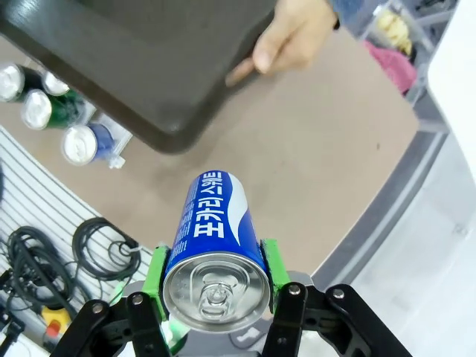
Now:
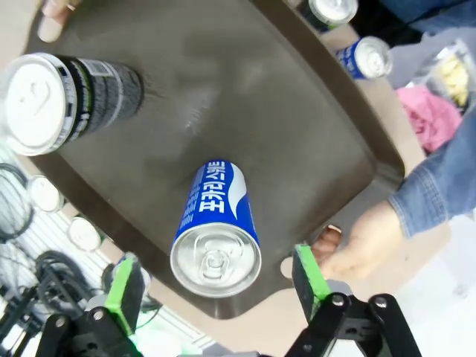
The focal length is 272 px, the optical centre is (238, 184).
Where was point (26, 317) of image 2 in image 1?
[5, 317]
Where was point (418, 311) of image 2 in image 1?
[422, 260]
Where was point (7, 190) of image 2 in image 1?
out of view
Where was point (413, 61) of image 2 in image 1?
[351, 23]
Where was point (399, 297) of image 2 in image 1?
[399, 254]
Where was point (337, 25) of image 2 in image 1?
out of view
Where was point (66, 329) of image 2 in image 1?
on the gripper
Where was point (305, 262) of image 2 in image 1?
on the gripper
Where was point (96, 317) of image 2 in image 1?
on the gripper
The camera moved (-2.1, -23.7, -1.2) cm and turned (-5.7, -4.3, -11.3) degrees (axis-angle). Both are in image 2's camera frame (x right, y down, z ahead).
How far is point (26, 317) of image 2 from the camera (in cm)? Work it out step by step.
In image 1: (5, 317)
Lens distortion: too large to triangulate
Depth ≈ 63.2 cm
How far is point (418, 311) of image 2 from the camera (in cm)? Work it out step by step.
In image 1: (422, 260)
Lens distortion: too large to triangulate
Depth ≈ 122.5 cm
